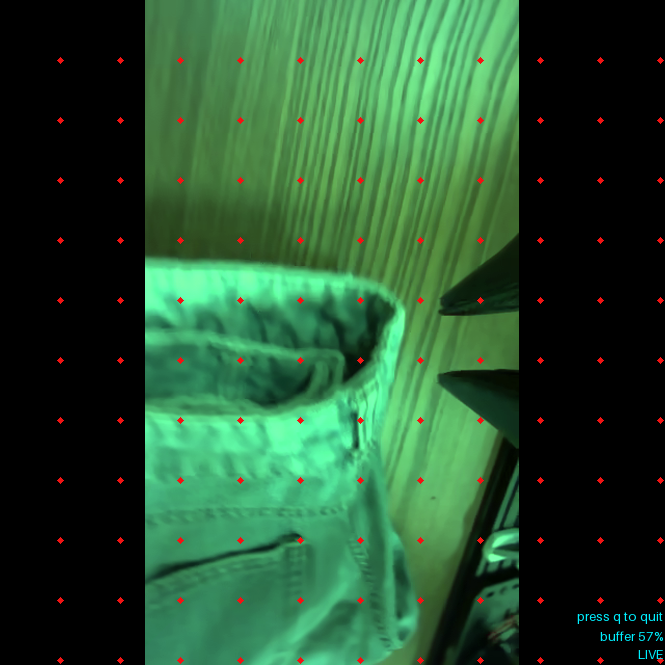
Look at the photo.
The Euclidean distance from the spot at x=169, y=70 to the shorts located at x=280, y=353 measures 13 centimetres.
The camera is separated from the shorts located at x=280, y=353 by 18 centimetres.
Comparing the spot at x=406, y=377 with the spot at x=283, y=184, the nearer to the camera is the spot at x=283, y=184.
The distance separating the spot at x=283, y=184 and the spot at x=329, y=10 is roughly 8 centimetres.
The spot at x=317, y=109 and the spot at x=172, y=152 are 7 centimetres apart.
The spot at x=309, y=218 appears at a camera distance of 18 centimetres.
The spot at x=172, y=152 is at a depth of 15 centimetres.
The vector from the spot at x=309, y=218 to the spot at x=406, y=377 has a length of 12 centimetres.
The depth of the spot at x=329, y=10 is 15 centimetres.
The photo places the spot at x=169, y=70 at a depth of 14 centimetres.
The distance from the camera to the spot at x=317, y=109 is 16 centimetres.
